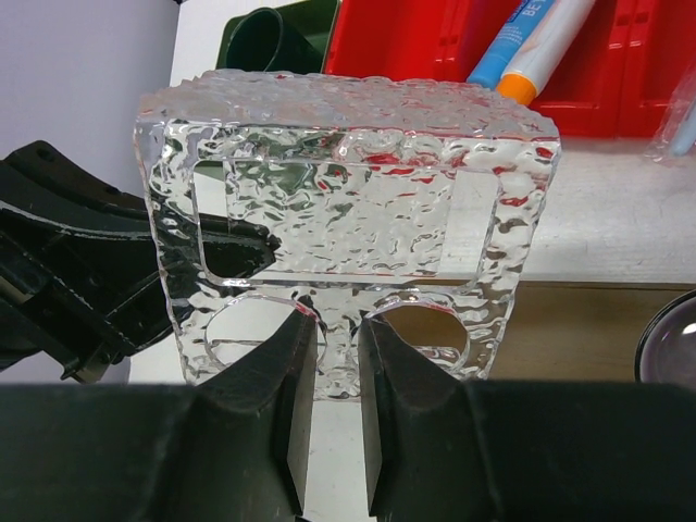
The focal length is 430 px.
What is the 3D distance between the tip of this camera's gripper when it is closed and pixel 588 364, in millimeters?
225

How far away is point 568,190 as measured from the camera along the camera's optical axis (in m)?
0.34

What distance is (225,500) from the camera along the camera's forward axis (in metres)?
0.05

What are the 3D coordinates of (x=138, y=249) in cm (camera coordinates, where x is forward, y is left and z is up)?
(18.8, 9.2, 0.4)

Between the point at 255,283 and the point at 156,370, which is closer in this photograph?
the point at 255,283

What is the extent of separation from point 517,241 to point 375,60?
1.249 ft

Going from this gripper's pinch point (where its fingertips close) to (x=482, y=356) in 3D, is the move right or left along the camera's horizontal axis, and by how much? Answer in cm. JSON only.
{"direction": "right", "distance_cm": 4.8}

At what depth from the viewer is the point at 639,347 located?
206 millimetres

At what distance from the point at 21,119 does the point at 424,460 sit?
29.03 inches

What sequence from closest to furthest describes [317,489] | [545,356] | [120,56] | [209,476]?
[209,476] → [545,356] → [317,489] → [120,56]

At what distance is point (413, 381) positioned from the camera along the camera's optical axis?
0.265ft

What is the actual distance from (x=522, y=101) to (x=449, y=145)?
0.805 ft

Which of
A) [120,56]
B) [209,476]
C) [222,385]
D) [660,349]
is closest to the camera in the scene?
[209,476]

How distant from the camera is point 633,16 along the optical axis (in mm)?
257

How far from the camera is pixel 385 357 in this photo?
0.311ft

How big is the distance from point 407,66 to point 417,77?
0.02 meters

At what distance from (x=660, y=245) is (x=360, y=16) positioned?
0.33 m

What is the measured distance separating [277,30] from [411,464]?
1.679 feet

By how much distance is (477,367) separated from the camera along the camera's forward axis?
144 millimetres

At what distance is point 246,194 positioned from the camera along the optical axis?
109mm

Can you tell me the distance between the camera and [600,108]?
28.9 cm

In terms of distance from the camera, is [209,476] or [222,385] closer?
[209,476]

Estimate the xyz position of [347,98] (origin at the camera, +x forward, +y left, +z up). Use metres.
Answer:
(0.115, 0.000, 0.043)

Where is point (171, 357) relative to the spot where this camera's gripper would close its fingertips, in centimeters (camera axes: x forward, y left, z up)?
(44.5, 24.1, -11.8)

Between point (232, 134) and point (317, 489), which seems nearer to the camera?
point (232, 134)

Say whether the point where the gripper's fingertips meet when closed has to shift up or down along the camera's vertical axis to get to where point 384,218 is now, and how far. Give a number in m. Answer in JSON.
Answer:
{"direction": "up", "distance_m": 0.030}

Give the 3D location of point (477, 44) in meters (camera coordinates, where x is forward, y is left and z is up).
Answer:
(0.346, -0.108, 0.176)
